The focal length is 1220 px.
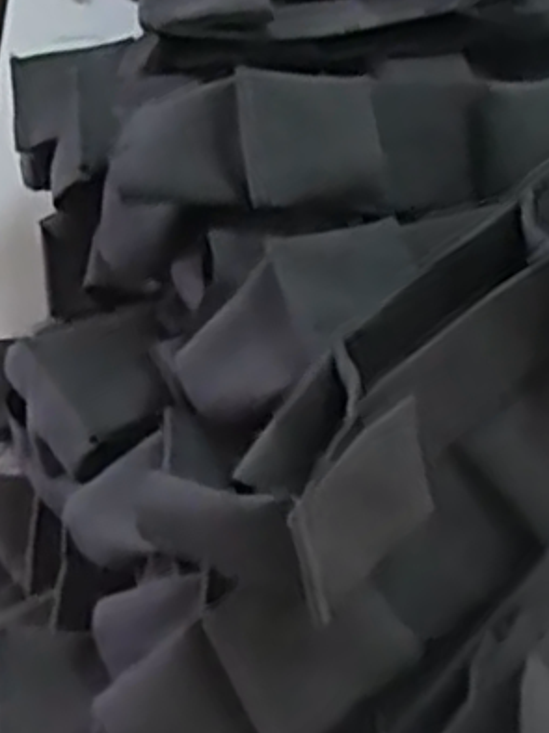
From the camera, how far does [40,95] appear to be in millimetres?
491

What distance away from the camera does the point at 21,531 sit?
436 mm

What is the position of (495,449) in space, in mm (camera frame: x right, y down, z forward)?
(65, 24, 374)

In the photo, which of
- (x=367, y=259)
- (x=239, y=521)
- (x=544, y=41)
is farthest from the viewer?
(x=544, y=41)

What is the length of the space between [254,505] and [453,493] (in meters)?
0.09

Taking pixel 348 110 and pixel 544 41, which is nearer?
pixel 348 110

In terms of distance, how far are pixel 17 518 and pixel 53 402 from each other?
0.187ft

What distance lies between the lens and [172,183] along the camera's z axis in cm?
38.7

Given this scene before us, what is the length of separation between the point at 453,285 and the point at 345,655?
0.11m

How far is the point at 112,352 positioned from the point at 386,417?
4.76 inches

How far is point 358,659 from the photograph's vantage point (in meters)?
0.34

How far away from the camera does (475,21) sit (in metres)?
0.45

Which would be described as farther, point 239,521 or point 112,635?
point 112,635

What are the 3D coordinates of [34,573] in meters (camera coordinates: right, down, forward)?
(-0.085, 0.073, 0.429)

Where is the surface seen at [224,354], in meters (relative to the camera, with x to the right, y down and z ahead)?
(-0.015, -0.004, 0.371)

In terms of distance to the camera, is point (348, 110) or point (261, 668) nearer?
point (261, 668)

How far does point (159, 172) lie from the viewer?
38.7 cm

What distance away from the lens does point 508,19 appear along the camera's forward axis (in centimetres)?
45.2

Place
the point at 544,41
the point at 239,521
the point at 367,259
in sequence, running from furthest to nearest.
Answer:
1. the point at 544,41
2. the point at 367,259
3. the point at 239,521

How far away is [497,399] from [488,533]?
41mm

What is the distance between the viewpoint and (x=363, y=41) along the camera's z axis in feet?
1.46

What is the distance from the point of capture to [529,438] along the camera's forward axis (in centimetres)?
37.4

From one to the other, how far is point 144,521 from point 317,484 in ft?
0.16
